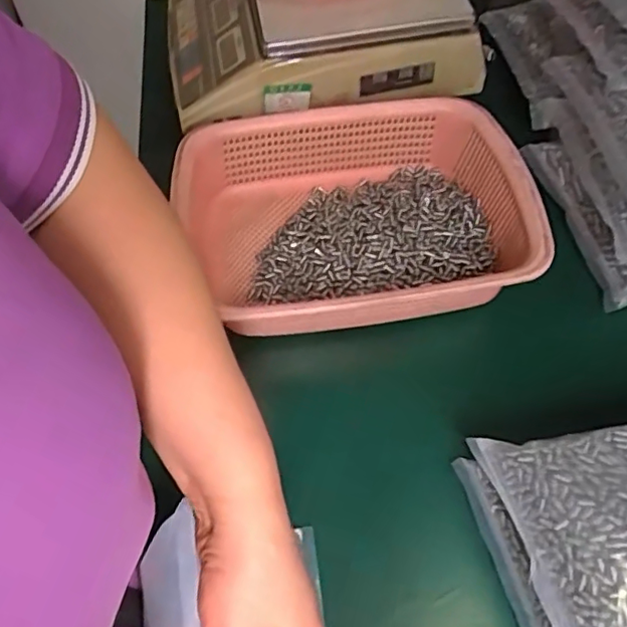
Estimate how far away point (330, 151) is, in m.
0.497
